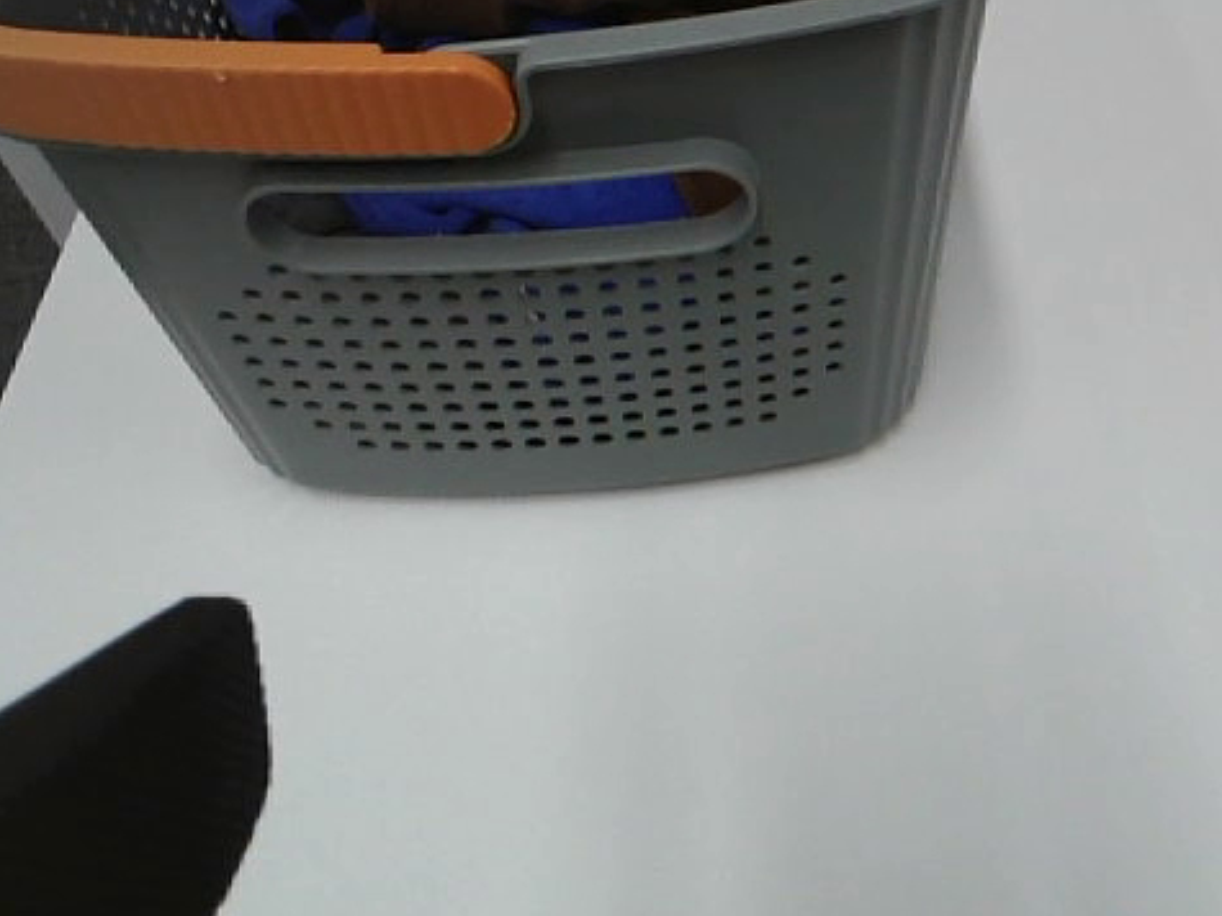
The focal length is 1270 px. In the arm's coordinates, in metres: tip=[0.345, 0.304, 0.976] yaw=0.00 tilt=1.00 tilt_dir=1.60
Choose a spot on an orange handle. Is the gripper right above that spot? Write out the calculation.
Orange handle: at (322, 99)
Going straight down, the gripper lands: below the image
Error right in the image ≈ -0.094 m
Error up in the image ≈ 0.154 m
Image right, in the arm's axes = (cos(yaw), sin(yaw)) = (cos(0.00), sin(0.00)) = (1.000, 0.000)
Image up, in the arm's axes = (-sin(yaw), cos(yaw)) = (0.000, 1.000)
Move = error right * image right + error up * image up = -0.094 * (1.000, 0.000) + 0.154 * (0.000, 1.000) = (-0.094, 0.154) m
Target = tip + move = (0.345, 0.304) + (-0.094, 0.154) = (0.251, 0.458) m
Length of the move = sqrt((-0.094)^2 + 0.154^2) = 0.180 m
Lined up (within 0.02 m)? 0.180 >= 0.02, so no
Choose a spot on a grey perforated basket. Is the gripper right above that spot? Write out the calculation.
Grey perforated basket: at (752, 335)
Going straight down, the gripper lands: below the image
Error right in the image ≈ -0.010 m
Error up in the image ≈ 0.169 m
Image right, in the arm's axes = (cos(yaw), sin(yaw)) = (cos(0.00), sin(0.00)) = (1.000, 0.000)
Image up, in the arm's axes = (-sin(yaw), cos(yaw)) = (0.000, 1.000)
Move = error right * image right + error up * image up = -0.010 * (1.000, 0.000) + 0.169 * (0.000, 1.000) = (-0.010, 0.169) m
Target = tip + move = (0.345, 0.304) + (-0.010, 0.169) = (0.335, 0.473) m
Length of the move = sqrt((-0.010)^2 + 0.169^2) = 0.169 m
Lined up (within 0.02 m)? 0.169 >= 0.02, so no
